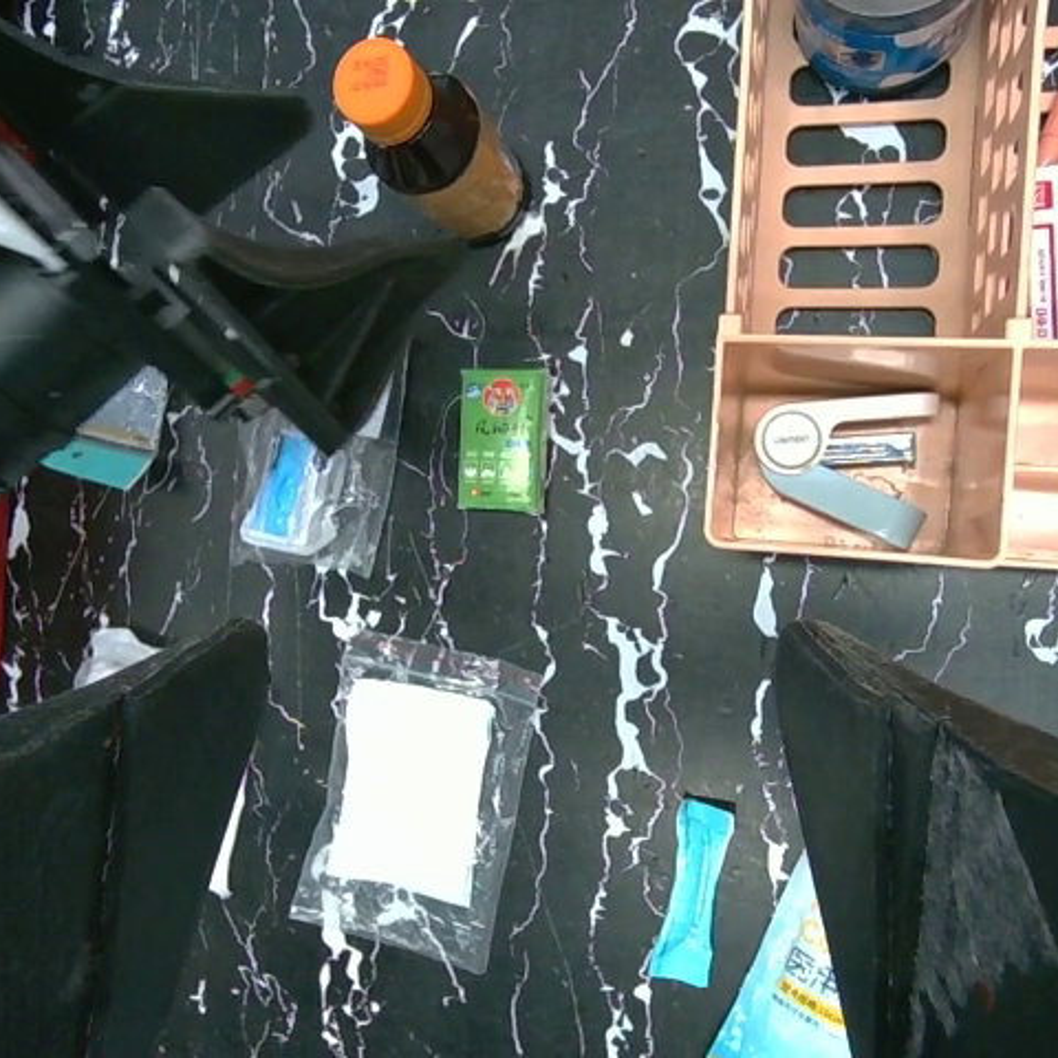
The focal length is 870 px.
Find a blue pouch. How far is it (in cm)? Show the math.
Location: (704, 825)
Edges: (678, 979), (710, 805)
Apparent size = sqrt((710 - 678)^2 + (979 - 805)^2) = 177 px
Actual size: about 7.3 cm
Depth = focal length * actual size / apparent size = 870 * 7.3 / 177 = 35.9 cm
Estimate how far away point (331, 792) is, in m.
0.378
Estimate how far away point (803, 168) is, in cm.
33.3
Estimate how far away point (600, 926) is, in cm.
35.8
